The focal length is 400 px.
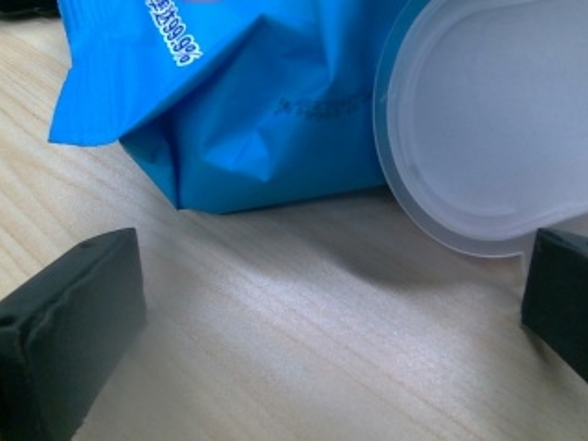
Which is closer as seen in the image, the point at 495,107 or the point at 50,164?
the point at 495,107

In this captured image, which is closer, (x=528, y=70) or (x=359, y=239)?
(x=528, y=70)

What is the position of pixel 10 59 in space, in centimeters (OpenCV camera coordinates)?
(-10.6, -6.0, 14.8)

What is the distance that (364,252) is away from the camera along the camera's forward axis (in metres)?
0.105

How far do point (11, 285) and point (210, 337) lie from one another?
0.054 meters

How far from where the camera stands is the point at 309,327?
0.095 meters

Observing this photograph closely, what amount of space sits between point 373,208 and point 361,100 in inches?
1.34

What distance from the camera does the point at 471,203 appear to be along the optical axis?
3.81 inches

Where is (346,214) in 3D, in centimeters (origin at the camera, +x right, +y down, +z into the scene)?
(1.5, -0.2, 11.2)

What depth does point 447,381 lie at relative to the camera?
0.290 ft

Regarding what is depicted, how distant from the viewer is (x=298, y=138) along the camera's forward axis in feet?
0.299

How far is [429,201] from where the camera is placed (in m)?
0.096

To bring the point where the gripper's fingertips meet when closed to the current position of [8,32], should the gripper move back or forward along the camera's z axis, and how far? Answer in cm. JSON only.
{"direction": "forward", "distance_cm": 4.5}

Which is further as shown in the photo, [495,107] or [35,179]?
[35,179]

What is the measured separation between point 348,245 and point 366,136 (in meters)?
0.029

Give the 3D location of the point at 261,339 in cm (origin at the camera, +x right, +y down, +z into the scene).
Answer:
(-0.7, 2.8, 9.4)

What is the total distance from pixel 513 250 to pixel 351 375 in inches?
2.05

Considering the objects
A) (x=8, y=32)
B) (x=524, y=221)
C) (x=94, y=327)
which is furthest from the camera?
(x=8, y=32)

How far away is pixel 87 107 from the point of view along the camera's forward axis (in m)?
0.093

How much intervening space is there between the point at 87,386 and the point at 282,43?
7.5cm

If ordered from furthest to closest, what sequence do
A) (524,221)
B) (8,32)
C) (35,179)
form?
1. (8,32)
2. (35,179)
3. (524,221)

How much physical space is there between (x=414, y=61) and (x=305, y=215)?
1.89 inches

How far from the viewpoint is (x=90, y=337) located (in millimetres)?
68

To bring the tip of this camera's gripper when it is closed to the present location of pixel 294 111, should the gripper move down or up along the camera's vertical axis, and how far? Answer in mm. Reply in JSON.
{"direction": "up", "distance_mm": 31}

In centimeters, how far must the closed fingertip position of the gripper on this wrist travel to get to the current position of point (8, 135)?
10.9

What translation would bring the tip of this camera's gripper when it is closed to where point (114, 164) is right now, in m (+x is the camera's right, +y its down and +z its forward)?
(-0.064, -0.023, 0.009)

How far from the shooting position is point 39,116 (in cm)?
13.3
